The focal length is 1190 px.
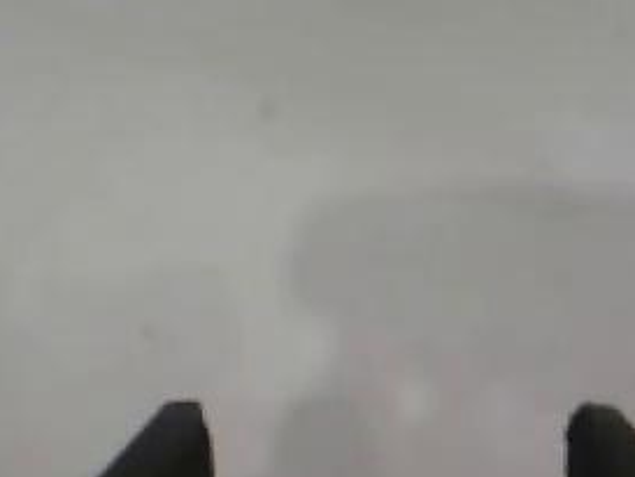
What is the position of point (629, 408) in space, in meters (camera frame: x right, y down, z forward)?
(0.061, 0.033, 0.231)

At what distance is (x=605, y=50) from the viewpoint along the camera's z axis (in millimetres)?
240

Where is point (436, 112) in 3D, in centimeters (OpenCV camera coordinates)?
(2.4, -2.6, 24.5)

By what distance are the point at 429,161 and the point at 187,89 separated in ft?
0.179

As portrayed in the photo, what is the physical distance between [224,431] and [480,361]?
5.3cm

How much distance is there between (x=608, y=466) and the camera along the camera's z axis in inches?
4.13

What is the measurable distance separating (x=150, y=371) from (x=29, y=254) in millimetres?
36

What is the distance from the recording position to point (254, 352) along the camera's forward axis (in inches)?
9.63

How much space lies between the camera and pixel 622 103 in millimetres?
239

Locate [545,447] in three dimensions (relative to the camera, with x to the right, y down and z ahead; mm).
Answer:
(45, 41, 233)

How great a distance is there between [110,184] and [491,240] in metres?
0.082

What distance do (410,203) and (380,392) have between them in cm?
3.9

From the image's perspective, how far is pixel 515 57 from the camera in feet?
0.799

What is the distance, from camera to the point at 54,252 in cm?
25.5

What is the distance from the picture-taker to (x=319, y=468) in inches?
9.43

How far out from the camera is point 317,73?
0.250m

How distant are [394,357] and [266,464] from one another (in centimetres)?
3.3

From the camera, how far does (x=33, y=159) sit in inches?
10.18
